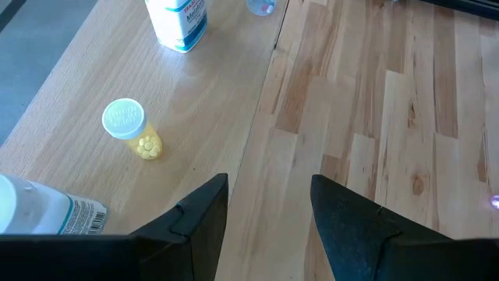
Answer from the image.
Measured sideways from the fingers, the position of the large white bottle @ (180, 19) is 7.1 centimeters left.
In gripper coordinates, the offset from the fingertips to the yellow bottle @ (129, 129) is 8.8 centimeters left, 0.9 centimeters up and 5.7 centimeters forward.
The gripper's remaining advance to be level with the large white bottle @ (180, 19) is 14.0 centimeters.
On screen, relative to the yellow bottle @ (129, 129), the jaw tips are lower.
